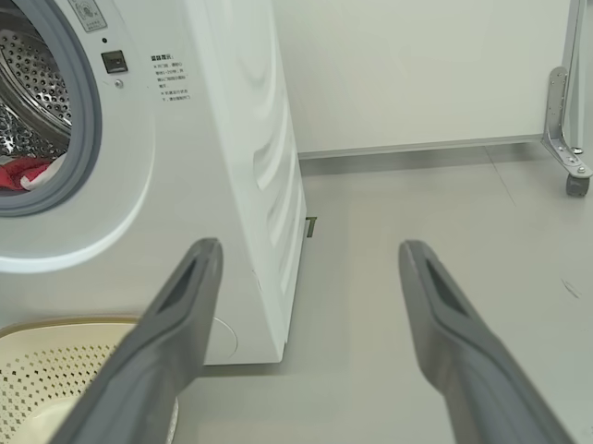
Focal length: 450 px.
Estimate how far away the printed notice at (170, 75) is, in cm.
40.2
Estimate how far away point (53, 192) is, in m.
0.532
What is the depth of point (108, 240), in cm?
54.9
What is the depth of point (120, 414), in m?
0.066
